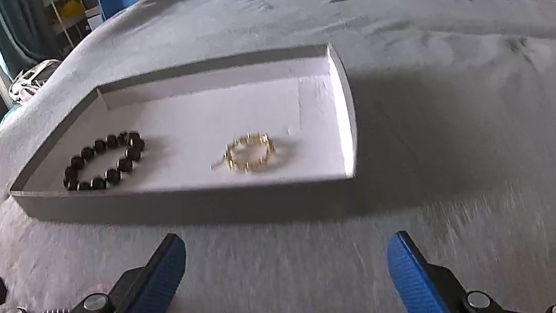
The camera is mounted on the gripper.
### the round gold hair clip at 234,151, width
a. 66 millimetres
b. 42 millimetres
b

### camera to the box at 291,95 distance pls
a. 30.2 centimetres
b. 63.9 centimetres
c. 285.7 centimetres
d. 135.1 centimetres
a

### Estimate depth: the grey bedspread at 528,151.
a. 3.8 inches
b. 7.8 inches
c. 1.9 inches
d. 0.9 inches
b

